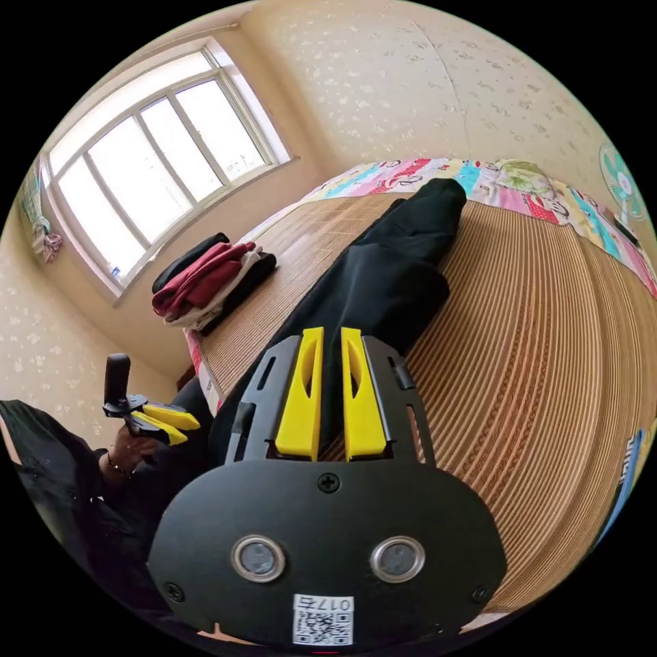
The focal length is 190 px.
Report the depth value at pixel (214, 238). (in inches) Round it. 24 in
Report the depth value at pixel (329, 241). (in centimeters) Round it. 49 cm
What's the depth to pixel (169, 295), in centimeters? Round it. 37 cm
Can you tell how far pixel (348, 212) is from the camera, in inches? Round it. 23 in
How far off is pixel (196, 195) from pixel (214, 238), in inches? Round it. 41 in
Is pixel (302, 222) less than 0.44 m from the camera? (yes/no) no
